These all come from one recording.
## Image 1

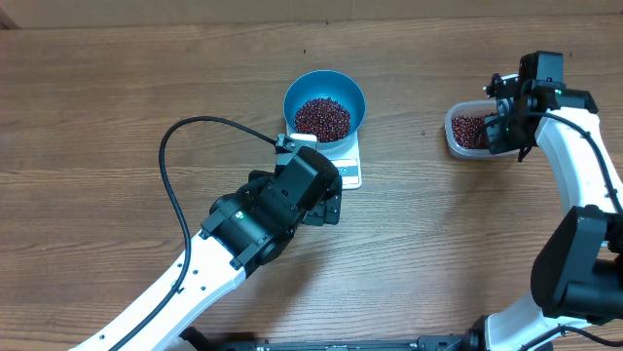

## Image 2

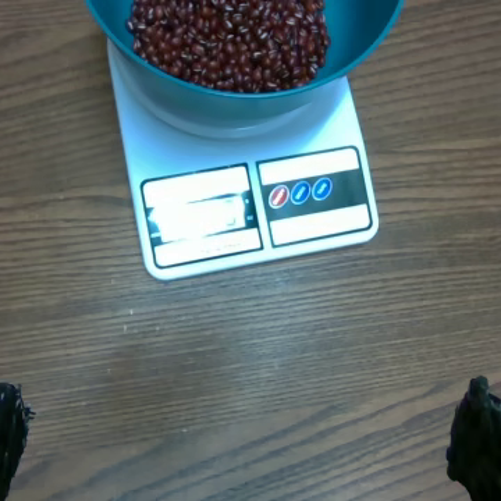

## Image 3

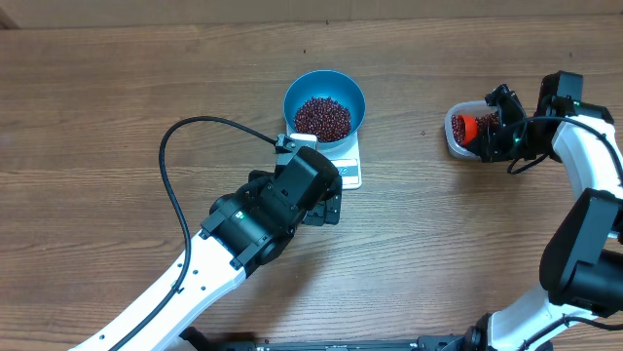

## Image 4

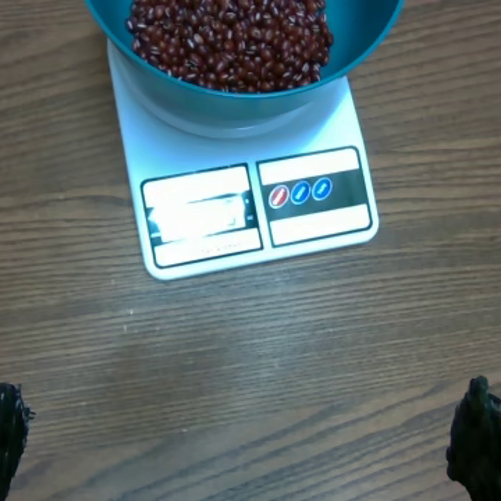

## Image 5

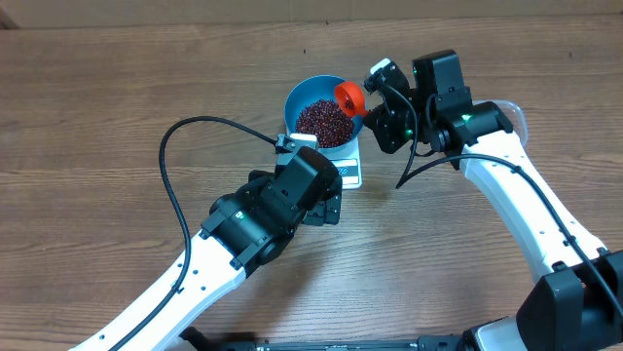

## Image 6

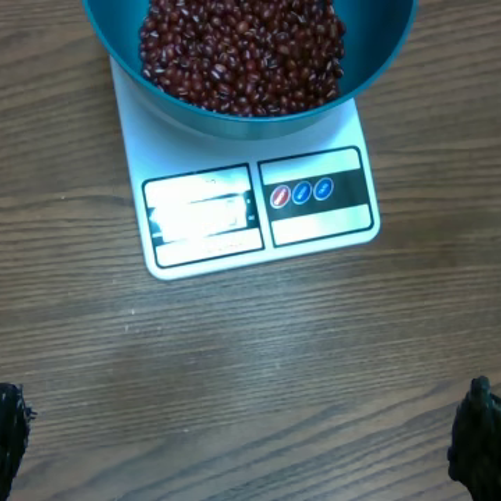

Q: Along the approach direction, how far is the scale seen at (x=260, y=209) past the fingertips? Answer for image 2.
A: 198 millimetres forward.
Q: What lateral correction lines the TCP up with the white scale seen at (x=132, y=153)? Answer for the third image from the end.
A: For the white scale seen at (x=132, y=153): 71 millimetres left.
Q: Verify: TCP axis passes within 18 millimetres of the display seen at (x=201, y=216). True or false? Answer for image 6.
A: false
